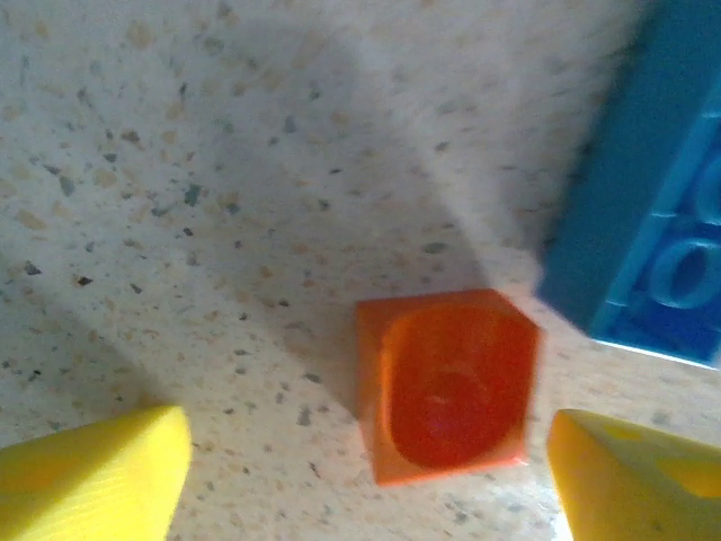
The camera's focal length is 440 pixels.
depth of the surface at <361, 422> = 10.0 cm.
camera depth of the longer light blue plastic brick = 7.2 cm.
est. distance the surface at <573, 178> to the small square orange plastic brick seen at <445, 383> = 5.0 cm.
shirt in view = No.
